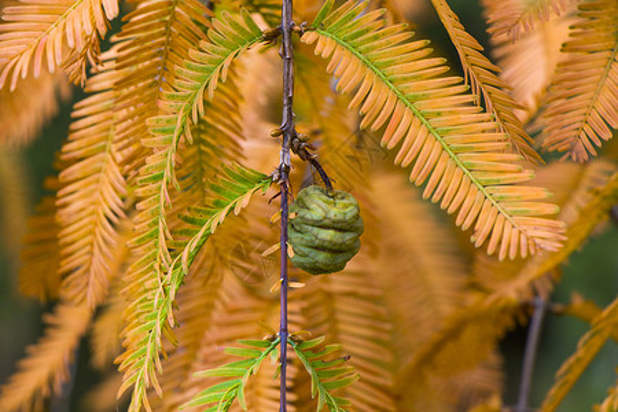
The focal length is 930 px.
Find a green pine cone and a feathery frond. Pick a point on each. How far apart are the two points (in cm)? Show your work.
Green pine cone: pixel (324, 230), depth ≈ 20.1 cm
Feathery frond: pixel (89, 194), depth ≈ 24.4 cm
Difference in the image plane ≈ 6.2 cm
Depth difference = 24.4 − 20.1 = 4.3 cm
Distance = √(difference in the image plane² + depth difference²) = √(6.2² + 4.3²) = 7.5 cm
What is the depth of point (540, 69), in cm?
32.3
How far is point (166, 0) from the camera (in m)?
0.22
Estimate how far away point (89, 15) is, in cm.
21.0
